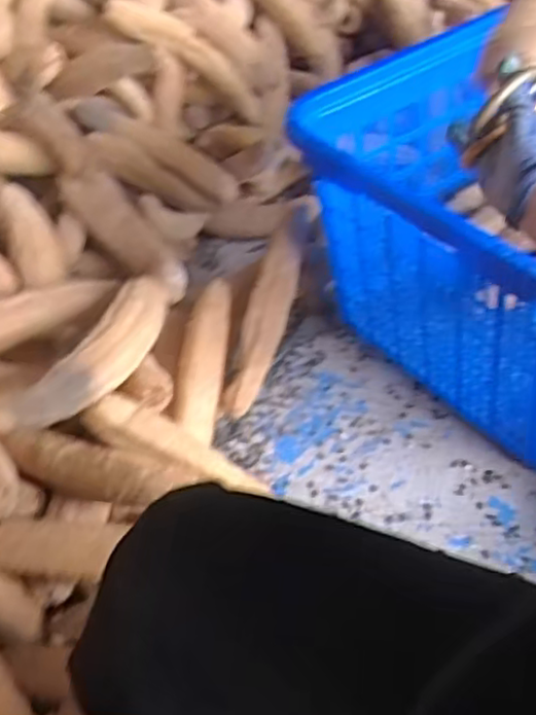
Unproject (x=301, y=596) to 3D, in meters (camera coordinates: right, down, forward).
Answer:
(0.025, 0.171, 0.508)

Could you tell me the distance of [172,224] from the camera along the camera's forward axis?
4.234 feet

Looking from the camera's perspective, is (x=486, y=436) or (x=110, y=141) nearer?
(x=486, y=436)

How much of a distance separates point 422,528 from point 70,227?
31.05 inches

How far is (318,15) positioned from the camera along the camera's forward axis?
1.67 metres

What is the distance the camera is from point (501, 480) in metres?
0.99

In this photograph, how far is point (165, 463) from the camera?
2.879 feet

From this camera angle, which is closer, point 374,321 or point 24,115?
point 374,321

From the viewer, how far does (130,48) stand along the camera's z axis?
4.465 feet

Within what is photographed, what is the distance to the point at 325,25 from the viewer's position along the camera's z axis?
66.13 inches

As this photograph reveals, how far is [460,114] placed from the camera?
1.18 metres

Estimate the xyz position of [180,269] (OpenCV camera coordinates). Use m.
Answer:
(-0.139, -0.142, 1.152)

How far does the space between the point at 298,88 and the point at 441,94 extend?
54.8 cm

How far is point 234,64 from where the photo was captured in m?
1.47

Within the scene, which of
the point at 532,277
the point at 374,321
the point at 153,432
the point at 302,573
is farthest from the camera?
the point at 374,321

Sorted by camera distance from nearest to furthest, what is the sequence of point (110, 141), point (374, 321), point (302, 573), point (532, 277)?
point (302, 573), point (532, 277), point (374, 321), point (110, 141)

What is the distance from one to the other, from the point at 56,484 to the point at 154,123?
0.77 metres

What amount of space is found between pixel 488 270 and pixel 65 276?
71.1cm

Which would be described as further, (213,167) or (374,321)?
(213,167)

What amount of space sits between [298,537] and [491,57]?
51.8 centimetres

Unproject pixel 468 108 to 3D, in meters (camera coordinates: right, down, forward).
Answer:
(0.341, -0.422, 1.178)

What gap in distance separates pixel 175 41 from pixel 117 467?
2.977 feet

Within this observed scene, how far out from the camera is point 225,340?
3.756ft
